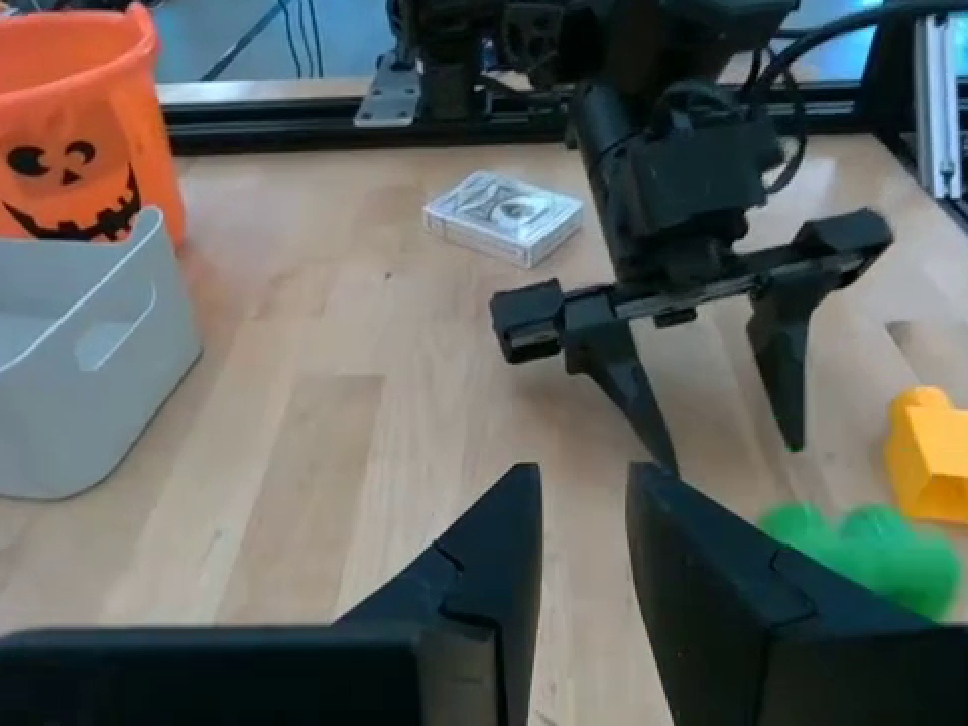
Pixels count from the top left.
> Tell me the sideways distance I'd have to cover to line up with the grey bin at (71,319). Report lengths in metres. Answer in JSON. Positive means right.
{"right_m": -0.197}
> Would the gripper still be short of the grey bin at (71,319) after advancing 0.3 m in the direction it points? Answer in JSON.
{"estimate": false}
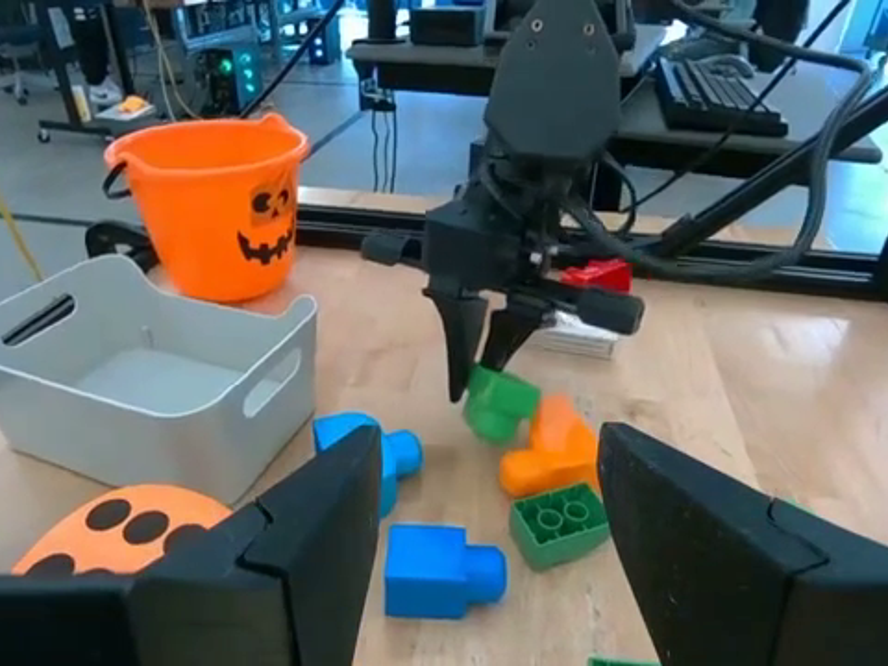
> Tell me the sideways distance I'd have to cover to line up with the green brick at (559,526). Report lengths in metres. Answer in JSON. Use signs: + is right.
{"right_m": 0.057}
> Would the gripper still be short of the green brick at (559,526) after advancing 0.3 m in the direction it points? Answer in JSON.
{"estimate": false}
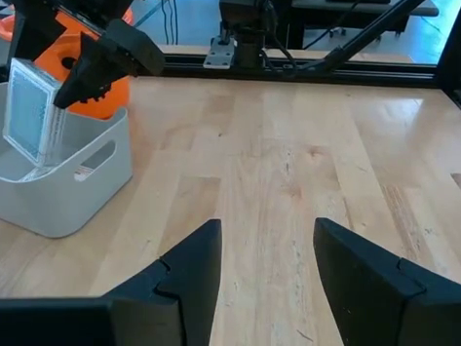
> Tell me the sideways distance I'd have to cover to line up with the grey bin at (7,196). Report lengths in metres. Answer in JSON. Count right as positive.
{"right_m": -0.211}
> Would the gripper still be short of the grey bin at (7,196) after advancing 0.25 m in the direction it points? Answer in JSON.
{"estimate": false}
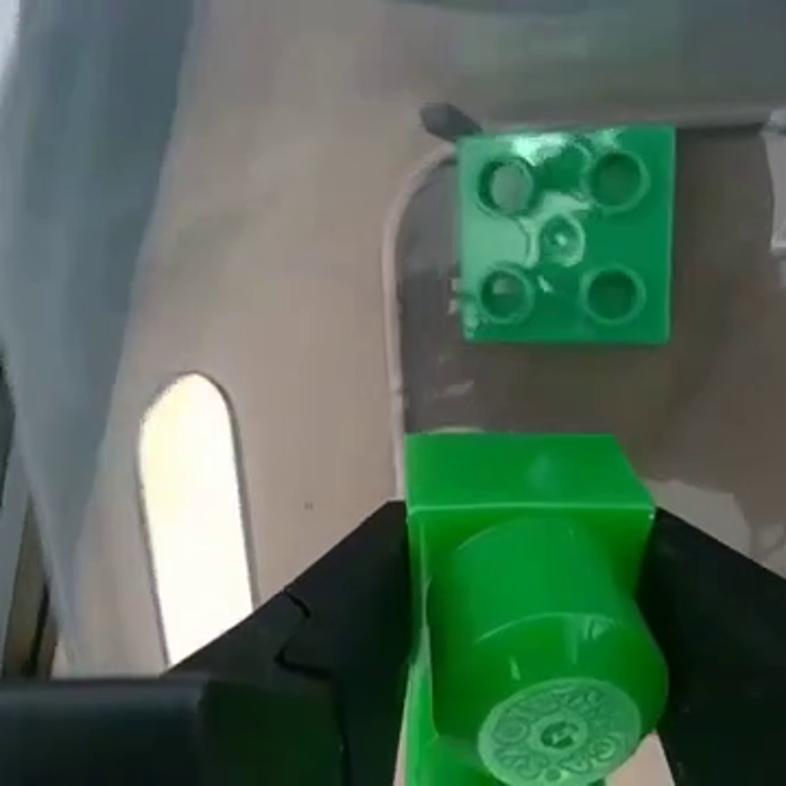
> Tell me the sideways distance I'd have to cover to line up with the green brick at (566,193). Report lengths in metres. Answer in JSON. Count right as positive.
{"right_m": 0.008}
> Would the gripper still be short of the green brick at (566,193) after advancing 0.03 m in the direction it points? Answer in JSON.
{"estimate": false}
